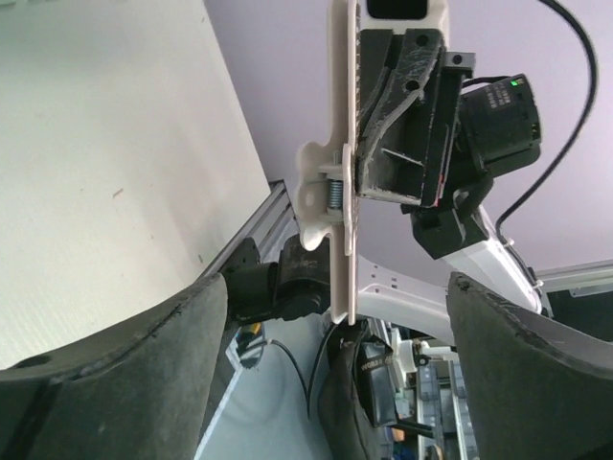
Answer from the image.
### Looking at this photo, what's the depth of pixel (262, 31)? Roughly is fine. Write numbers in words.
Six hundred sixty-three millimetres

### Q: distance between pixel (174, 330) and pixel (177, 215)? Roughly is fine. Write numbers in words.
Three hundred seventy-five millimetres

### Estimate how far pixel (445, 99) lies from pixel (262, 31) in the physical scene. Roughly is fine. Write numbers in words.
Five hundred eight millimetres

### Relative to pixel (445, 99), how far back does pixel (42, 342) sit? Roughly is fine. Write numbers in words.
Fifty millimetres

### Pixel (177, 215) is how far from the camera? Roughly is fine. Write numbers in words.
Four hundred sixty-two millimetres

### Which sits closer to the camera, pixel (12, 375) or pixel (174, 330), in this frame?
Pixel (12, 375)

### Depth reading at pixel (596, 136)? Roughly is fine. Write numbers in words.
Six hundred twenty-five millimetres

